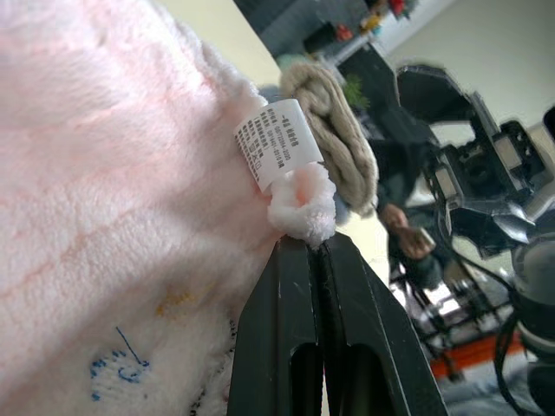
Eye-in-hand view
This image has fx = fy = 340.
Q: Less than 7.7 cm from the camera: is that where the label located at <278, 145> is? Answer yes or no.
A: no
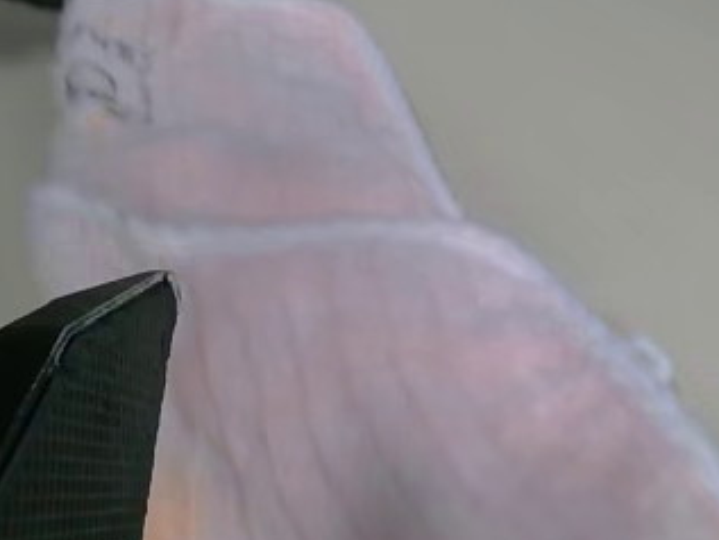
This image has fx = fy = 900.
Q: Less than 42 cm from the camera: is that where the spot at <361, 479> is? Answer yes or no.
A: yes
